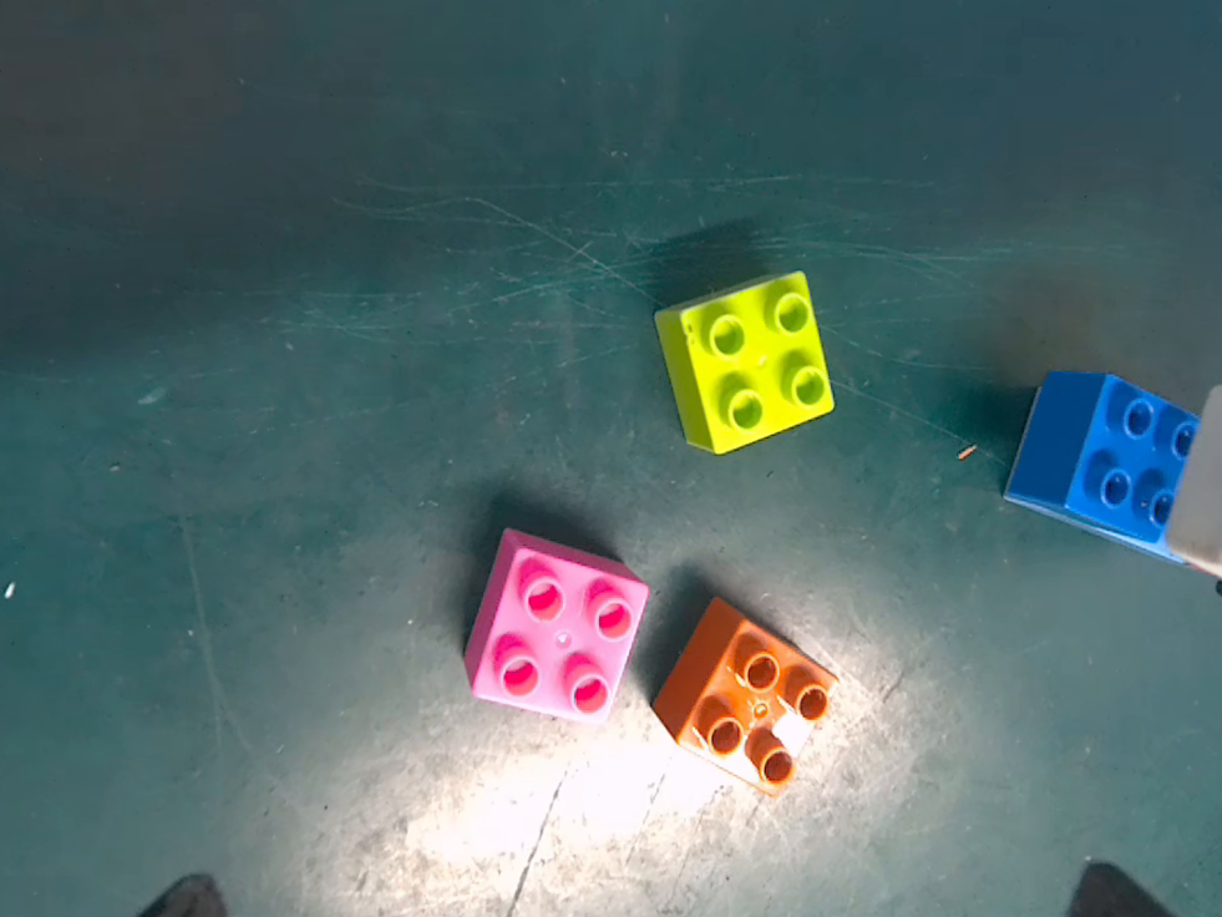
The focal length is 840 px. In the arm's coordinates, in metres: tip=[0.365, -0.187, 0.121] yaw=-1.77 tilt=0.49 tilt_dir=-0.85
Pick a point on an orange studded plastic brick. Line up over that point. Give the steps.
Orange studded plastic brick: pixel (746, 692)
Spot straight below the gripper: (529, 590)
Error right in the picture ≈ 0.052 m
Error up in the picture ≈ -0.028 m
Picture right, in the arm's axes = (cos(yaw), sin(yaw)) = (cos(-1.77), sin(-1.77)) = (-0.198, -0.980)
Picture up, in the arm's axes = (-sin(yaw), cos(yaw)) = (0.980, -0.198)
Move = error right · picture right + error up · picture up = 0.052 · (-0.198, -0.980) + (-0.028) · (0.980, -0.198) = (-0.038, -0.045) m
Goal = tip + move = (0.365, -0.187) + (-0.038, -0.045) = (0.327, -0.232) m
Distance to move = √((-0.038)² + (-0.045)²) = 0.059 m
Lined up before the move (within 0.02 m)? 0.059 ≥ 0.02, so no
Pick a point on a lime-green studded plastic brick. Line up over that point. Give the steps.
Lime-green studded plastic brick: pixel (746, 361)
Spot straight below the gripper: (529, 590)
Error right in the picture ≈ 0.049 m
Error up in the picture ≈ 0.044 m
Picture right, in the arm's axes = (cos(yaw), sin(yaw)) = (cos(-1.77), sin(-1.77)) = (-0.198, -0.980)
Picture up, in the arm's axes = (-sin(yaw), cos(yaw)) = (0.980, -0.198)
Move = error right · picture right + error up · picture up = 0.049 · (-0.198, -0.980) + 0.044 · (0.980, -0.198) = (0.033, -0.057) m
Goal = tip + move = (0.365, -0.187) + (0.033, -0.057) = (0.398, -0.244) m
Distance to move = √(0.033² + (-0.057)²) = 0.066 m
Lined up before the move (within 0.02 m)? 0.066 ≥ 0.02, so no
